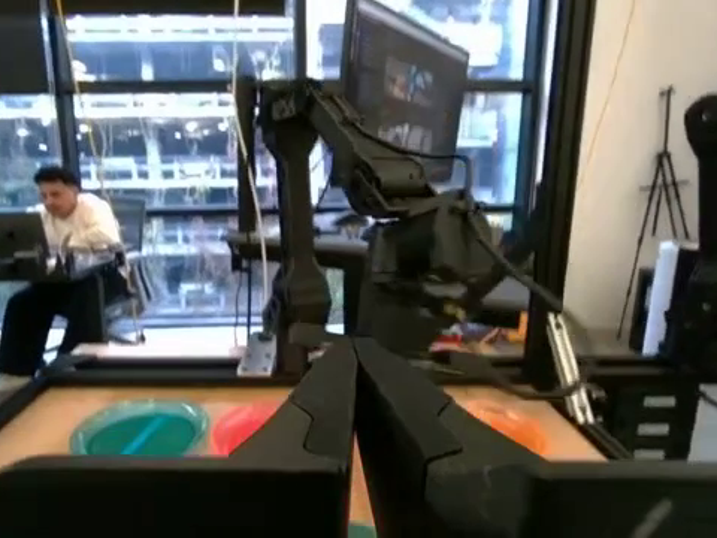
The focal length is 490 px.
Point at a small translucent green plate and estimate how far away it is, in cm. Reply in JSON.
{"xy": [153, 428], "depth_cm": 60.2}
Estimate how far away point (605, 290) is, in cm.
343.0
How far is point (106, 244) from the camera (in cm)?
244.1
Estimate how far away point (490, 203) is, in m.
3.50
